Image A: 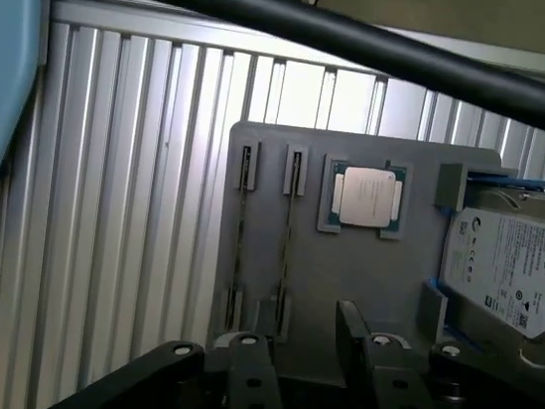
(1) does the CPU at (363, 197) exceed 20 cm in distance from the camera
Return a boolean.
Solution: True
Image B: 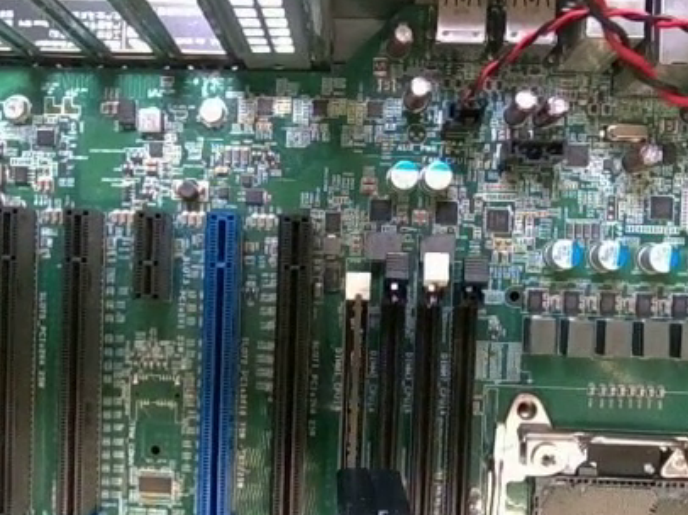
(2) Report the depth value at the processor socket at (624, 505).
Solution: 18.8 cm
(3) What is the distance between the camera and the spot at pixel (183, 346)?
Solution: 19.4 cm
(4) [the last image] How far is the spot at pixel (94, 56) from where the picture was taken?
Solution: 19.2 cm
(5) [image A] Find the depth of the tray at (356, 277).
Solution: 30.3 cm
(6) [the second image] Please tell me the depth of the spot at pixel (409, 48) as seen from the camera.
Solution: 19.1 cm
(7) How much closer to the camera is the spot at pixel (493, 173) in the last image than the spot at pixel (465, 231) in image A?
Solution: 6.9 cm
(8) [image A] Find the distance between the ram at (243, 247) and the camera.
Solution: 30.3 cm
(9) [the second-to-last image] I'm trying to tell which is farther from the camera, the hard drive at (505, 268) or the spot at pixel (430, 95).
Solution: The spot at pixel (430, 95)
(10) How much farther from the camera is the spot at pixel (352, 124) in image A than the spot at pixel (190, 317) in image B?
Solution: 10.6 cm
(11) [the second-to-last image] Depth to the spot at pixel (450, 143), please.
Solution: 30.0 cm
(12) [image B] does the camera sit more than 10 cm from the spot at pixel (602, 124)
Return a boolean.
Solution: True
